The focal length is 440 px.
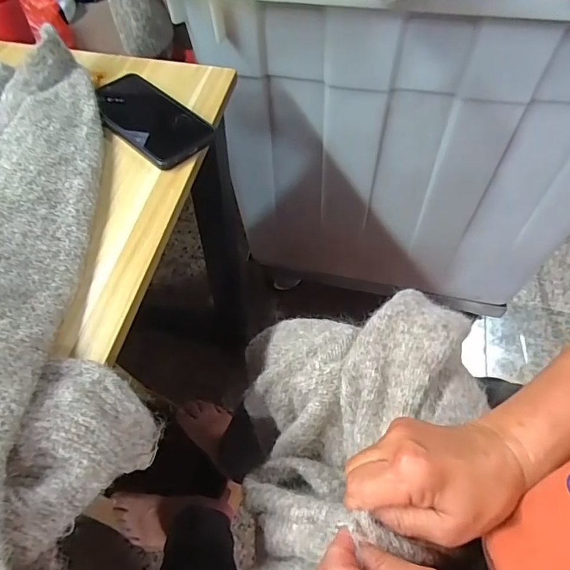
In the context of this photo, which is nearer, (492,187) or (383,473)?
(383,473)

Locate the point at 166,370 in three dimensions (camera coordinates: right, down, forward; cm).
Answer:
(-27.3, 19.8, 102.7)

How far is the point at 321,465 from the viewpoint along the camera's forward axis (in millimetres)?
438

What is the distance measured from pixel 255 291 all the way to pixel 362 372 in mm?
785

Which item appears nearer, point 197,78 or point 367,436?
point 367,436

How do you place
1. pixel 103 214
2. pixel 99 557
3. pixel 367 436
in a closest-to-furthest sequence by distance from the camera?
pixel 367 436, pixel 103 214, pixel 99 557

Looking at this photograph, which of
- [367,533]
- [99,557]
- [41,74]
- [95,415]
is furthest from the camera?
[99,557]

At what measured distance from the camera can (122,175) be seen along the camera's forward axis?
450 millimetres

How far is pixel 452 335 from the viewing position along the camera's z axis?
15.62 inches

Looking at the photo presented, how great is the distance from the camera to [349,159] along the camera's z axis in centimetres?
69.9

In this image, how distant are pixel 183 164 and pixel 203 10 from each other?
0.248m

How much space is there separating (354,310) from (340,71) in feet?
2.143

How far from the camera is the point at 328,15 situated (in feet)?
1.728

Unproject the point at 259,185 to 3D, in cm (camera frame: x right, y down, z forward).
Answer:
(-4.5, -17.7, 79.2)

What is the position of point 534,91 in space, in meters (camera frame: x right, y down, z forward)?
(0.310, -0.240, 0.553)

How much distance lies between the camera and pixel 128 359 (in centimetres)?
101.5

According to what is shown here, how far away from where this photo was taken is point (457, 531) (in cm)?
24.0

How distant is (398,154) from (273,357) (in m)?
0.384

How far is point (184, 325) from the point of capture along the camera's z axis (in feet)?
3.510

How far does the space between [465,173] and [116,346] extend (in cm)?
56.5

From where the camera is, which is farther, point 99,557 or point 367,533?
point 99,557

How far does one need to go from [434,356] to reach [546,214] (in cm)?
47.7

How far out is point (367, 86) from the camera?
0.592 meters
